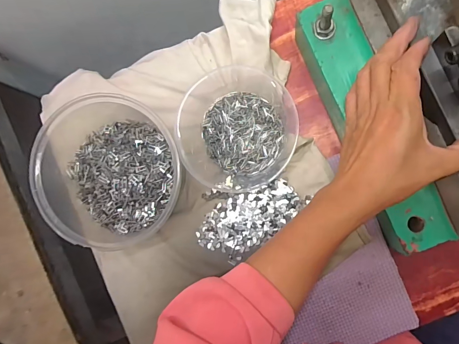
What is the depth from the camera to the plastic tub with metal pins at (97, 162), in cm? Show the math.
Opposite edges: (106, 93), (106, 250)
Actual size across the line of sight ≈ 15.8 cm
Size in pixels = 250 - 93 = 157 px
Focal length ≈ 310 px
Depth = focal length · actual size / size in pixels = 310 · 15.8 / 157 = 31.2 cm
